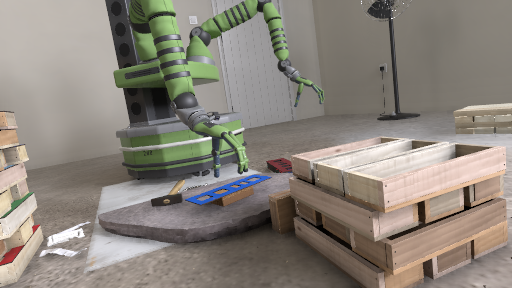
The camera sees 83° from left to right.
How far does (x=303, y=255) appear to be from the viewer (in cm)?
54.9

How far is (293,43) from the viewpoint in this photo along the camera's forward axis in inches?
143.05

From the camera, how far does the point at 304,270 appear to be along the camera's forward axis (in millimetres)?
502

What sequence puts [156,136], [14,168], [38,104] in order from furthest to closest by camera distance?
[38,104]
[156,136]
[14,168]

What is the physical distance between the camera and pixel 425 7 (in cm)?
246.5

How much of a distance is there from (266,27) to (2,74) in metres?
2.591

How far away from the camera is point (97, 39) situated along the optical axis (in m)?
2.724

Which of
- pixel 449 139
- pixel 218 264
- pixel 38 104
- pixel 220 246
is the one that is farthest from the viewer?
pixel 38 104

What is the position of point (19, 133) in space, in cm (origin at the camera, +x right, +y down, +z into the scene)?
(-203.8, -9.0, 251.9)

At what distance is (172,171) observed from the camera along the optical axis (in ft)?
4.137

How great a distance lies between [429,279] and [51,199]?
1.463m

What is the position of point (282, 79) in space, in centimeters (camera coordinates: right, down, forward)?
(32.7, -79.5, 360.1)

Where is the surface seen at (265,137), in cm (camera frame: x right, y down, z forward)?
(7.9, -5.4, 242.5)

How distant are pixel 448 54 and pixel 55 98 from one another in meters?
3.378

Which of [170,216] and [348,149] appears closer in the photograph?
[348,149]

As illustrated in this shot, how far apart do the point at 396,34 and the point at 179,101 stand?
2616mm

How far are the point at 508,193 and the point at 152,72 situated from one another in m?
1.230

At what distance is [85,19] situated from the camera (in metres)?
2.673

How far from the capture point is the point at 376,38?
2.957 m

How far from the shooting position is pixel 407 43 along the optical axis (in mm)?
2669

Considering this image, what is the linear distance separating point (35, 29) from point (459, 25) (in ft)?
11.434

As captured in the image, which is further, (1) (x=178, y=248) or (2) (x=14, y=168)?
(2) (x=14, y=168)

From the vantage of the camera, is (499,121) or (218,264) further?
(499,121)
